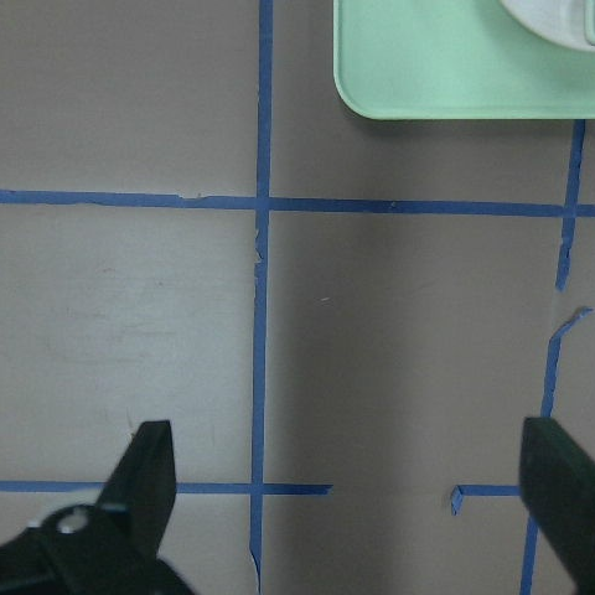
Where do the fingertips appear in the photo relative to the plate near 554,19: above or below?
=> below
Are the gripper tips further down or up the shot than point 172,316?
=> down
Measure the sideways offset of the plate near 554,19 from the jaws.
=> 16.2 cm to the right
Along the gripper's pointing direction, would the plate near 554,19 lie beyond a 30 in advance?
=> no
